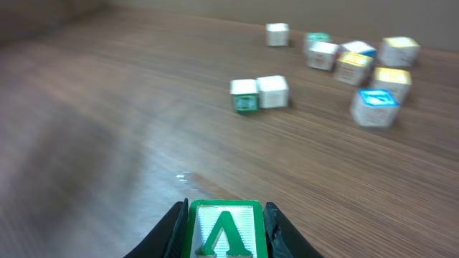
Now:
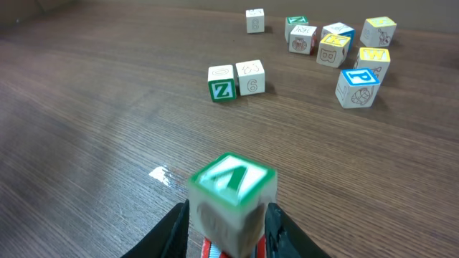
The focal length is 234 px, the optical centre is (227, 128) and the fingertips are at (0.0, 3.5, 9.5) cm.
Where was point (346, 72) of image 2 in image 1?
[362, 92]
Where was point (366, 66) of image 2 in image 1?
[384, 87]
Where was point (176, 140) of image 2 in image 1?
[202, 147]
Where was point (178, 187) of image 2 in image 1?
[204, 192]
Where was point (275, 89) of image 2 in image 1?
[295, 103]
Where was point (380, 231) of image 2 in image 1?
[390, 245]
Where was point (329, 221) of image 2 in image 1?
[341, 231]
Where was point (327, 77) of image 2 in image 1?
[346, 94]
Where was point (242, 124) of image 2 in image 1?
[263, 136]
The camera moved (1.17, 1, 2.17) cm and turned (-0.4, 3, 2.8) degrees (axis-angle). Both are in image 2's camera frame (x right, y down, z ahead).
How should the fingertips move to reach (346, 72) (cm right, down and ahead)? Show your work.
Same point in image 1: (362, 92)
Lens distortion: small
Without the rotation = (362, 92) rotated by (0.4, -3, -2.8) degrees = (344, 85)
Parallax in y = 85 - 72 = 13 px
Pixels from centre = 85 - 128 = -43 px
Depth = (focal length × move down - pixels from centre × move ahead) / parallax = (234 × 1 - (-43) × 2.17) / 13 = (234 - (-93.31)) / 13 = 327.31 / 13 = 25.2 cm
Right of the camera = (x - centre x) × depth / focal length = (346 - 227) × 25.2 / 234 = 12.8 cm
Down from the camera = (y - centre y) × depth / focal length = (72 - 128) × 25.2 / 234 = -6.0 cm
From the fingertips = (right, down, depth) - fingertips = (12.8, -6.0, 25.2) - (0.0, 3.5, 9.5) = (12.8, -9.5, 15.7) cm
Would closing now pinch that exact spot? no
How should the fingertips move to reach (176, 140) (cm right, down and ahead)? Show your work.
Same point in image 1: (202, 147)
Lens distortion: small
Without the rotation = (202, 147) rotated by (0.4, -3, -2.8) degrees = (190, 147)
Parallax in x = 190 - 176 = 14 px
Pixels from centre = 190 - 227 = -37 px
Depth = (focal length × move right - pixels from centre × move ahead) / parallax = (234 × 1.17 - (-37) × 2.17) / 14 = (273.78 - (-80.29)) / 14 = 354.07 / 14 = 25.3 cm
Right of the camera = (x - centre x) × depth / focal length = (176 - 227) × 25.3 / 234 = -5.5 cm
Down from the camera = (y - centre y) × depth / focal length = (140 - 128) × 25.3 / 234 = 1.3 cm
From the fingertips = (right, down, depth) - fingertips = (-5.5, 1.3, 25.3) - (0.0, 3.5, 9.5) = (-5.5, -2.2, 15.8) cm
Would closing now pinch that exact spot? no
